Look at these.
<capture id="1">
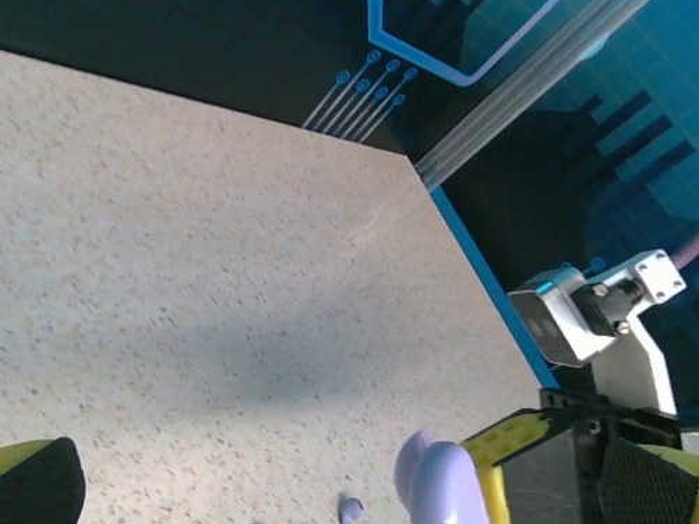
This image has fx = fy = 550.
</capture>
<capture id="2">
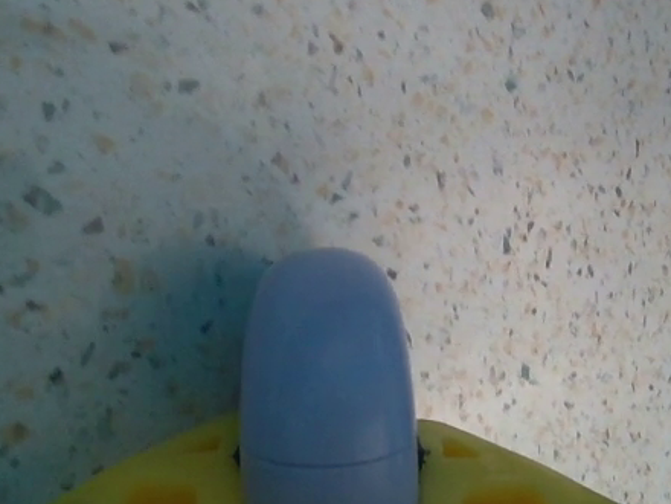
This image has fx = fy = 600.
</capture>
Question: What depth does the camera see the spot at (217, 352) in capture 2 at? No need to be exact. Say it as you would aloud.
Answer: Ninety-eight millimetres.

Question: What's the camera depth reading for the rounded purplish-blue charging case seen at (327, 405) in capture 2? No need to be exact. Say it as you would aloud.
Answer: Sixty-four millimetres.

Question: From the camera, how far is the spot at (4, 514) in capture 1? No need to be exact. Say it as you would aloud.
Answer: Seventy-five millimetres.

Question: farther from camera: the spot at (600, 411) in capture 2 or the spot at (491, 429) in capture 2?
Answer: The spot at (600, 411) in capture 2.

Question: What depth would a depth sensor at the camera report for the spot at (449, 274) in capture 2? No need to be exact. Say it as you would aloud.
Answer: One hundred twenty-seven millimetres.

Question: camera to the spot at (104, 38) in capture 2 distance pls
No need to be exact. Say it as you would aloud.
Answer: Eighty-six millimetres.

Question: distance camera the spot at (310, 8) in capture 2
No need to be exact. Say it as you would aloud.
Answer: One hundred five millimetres.

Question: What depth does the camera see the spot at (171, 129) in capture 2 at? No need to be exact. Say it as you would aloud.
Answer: Ninety-two millimetres.

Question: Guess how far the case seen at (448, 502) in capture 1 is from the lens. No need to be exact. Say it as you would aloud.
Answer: One hundred ninety-seven millimetres.

